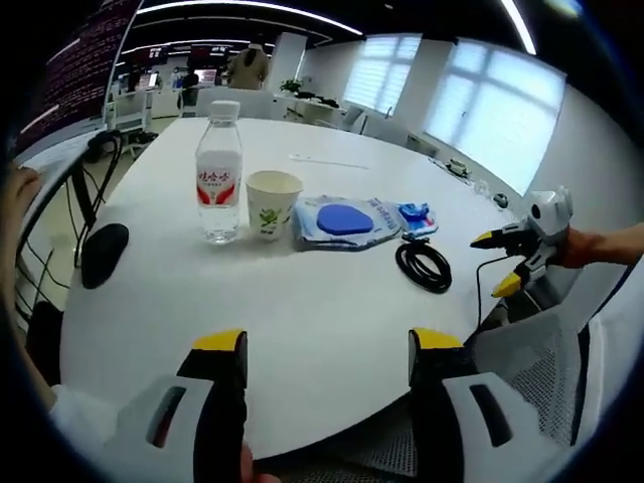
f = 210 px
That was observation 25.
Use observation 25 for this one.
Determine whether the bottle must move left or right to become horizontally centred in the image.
right
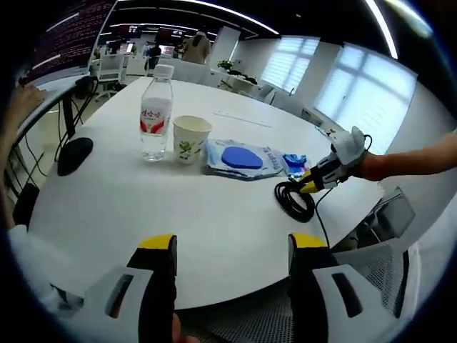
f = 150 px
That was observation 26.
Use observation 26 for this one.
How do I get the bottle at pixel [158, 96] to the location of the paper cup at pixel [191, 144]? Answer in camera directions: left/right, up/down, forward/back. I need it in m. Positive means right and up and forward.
0.038, -0.065, 0.068
